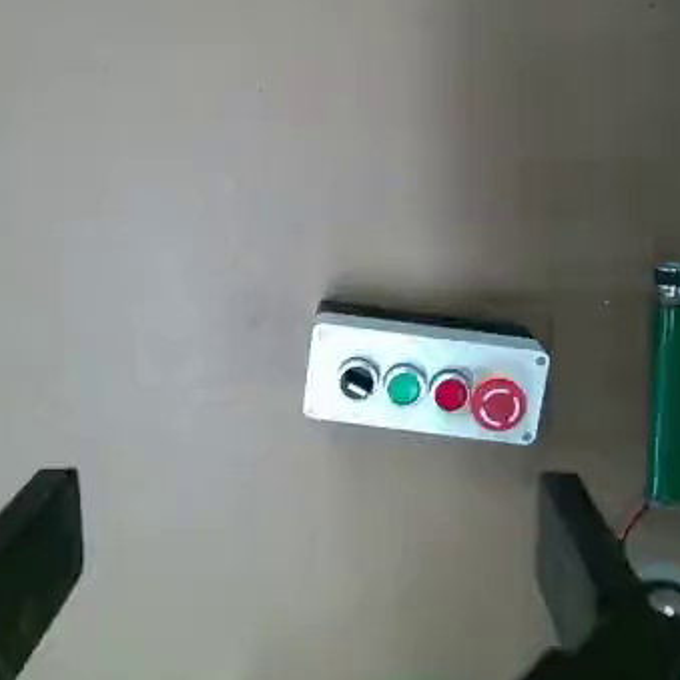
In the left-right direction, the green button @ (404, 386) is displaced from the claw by 3.5 cm right.
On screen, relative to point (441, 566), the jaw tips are higher.
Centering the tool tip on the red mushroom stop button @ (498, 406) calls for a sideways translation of 10.0 cm right.
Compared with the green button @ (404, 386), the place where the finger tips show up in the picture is lower.
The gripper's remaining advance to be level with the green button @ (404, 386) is 38.1 cm.
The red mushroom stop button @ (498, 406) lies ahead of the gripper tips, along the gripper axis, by 37.3 cm.
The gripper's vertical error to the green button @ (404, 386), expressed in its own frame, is 10.7 cm down.
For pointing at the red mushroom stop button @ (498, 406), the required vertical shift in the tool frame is down.
